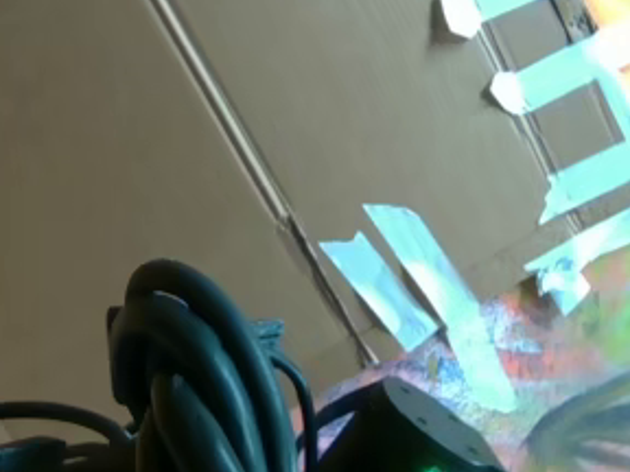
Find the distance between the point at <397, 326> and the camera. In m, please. It's about 0.89 m away.
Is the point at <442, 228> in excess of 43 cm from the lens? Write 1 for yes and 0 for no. 1
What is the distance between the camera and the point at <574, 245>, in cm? It's roughly 89 cm from the lens.
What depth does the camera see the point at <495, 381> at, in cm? I'd say 92 cm.
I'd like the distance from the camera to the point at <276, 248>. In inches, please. The camera is 34 in from the point at <276, 248>.
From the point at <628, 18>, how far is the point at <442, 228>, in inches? It comes to 12 in.
